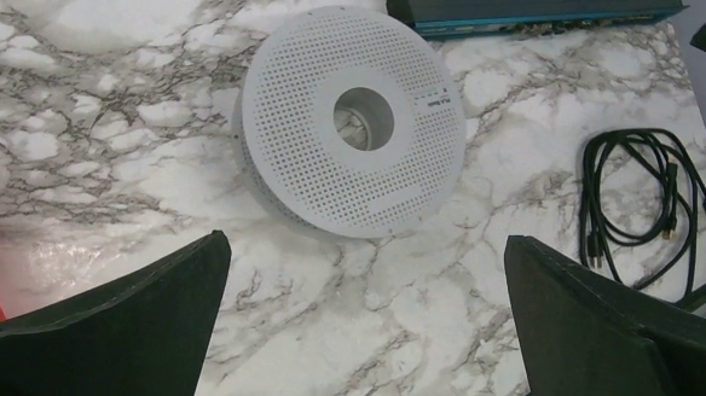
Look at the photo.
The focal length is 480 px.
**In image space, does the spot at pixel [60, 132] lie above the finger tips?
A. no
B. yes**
B. yes

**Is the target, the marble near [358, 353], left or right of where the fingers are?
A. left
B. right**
A. left

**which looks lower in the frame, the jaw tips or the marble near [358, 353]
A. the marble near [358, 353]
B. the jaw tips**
A. the marble near [358, 353]

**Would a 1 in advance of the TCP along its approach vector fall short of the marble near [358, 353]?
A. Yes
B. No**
A. Yes

